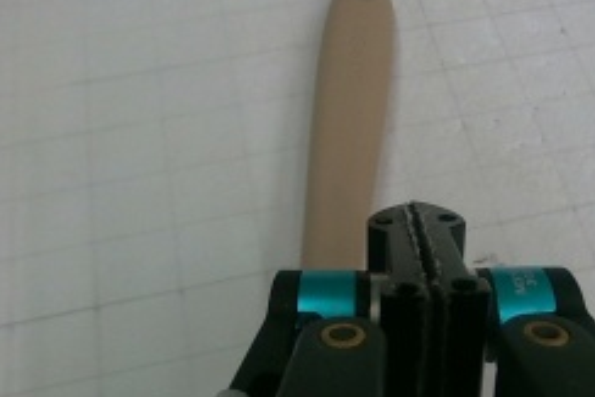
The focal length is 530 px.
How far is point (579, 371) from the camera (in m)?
0.062
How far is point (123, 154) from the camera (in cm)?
16.5
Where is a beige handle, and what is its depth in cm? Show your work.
Position in the image: (354, 71)
Endpoints: (315, 113), (383, 120)
Apparent span = √((383 - 315)² + (120 - 113)²) = 68 px
Physical span ≈ 2.1 cm
Depth = focal length × physical span / apparent span = 530 × 2.1 / 68 = 16.4 cm
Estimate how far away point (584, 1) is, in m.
0.195
